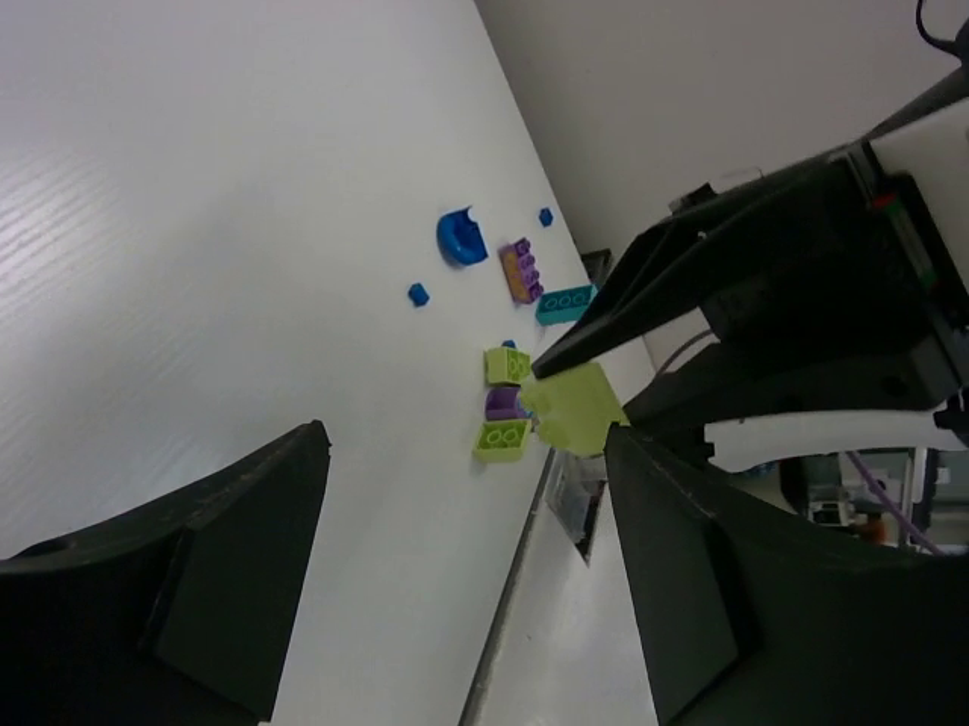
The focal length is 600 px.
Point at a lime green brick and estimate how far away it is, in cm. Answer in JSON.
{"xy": [503, 439], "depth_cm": 50.6}
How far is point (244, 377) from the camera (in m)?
0.322
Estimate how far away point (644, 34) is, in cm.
63.5
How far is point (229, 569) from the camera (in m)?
0.095
